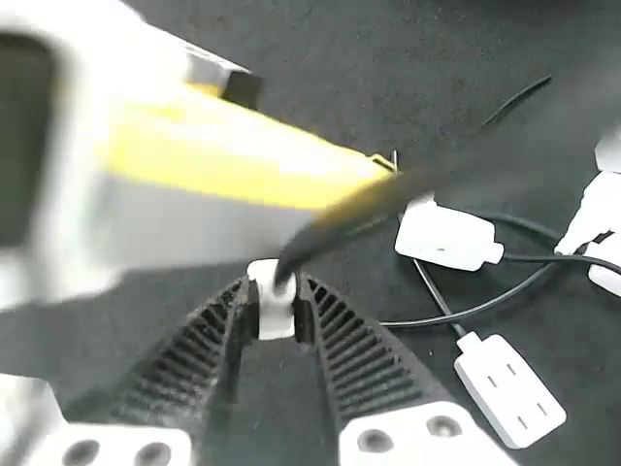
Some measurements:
Width across the socket at (510, 387), please. -> Around 33 mm.
Say how far the socket at (510, 387) is from the small white plug at (274, 302). -> Around 157 mm.
Need depth of the small white plug at (274, 302) from the camera. -> Around 128 mm.
